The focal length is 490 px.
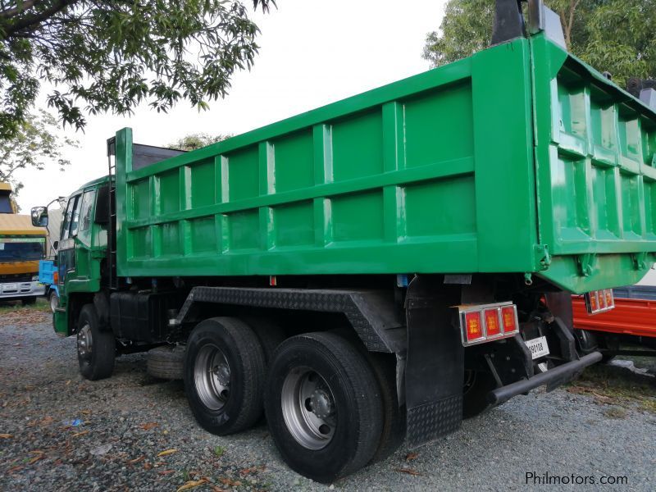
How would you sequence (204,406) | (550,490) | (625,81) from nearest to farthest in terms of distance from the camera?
(550,490) < (204,406) < (625,81)

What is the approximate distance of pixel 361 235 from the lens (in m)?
3.05

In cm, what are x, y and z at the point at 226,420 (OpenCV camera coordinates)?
(-78, 135, 379)

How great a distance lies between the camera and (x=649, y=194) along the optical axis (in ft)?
12.0

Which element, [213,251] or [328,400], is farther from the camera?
[213,251]

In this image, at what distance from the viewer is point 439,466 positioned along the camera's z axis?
3.32 m

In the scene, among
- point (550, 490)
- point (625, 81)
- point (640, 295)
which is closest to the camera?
point (550, 490)

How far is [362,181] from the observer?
2975 mm

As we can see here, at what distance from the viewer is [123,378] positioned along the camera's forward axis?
589cm

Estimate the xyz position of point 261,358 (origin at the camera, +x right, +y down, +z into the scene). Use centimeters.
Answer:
(-51, 86, 374)

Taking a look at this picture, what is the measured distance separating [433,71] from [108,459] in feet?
11.0

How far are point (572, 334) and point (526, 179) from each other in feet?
5.96

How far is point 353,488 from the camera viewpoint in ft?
9.95

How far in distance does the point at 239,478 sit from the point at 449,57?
9944 millimetres

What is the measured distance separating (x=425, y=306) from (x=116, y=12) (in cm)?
400

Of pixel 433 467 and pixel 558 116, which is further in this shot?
pixel 433 467

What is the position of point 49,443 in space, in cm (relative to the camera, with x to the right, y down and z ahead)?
(-218, 154, 383)

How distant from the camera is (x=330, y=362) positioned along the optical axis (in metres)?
2.96

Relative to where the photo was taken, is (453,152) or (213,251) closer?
(453,152)

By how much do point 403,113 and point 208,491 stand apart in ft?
8.35

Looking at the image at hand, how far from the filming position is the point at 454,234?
2582mm

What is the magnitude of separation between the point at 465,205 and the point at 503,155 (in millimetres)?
320

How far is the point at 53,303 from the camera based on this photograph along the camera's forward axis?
1309 cm
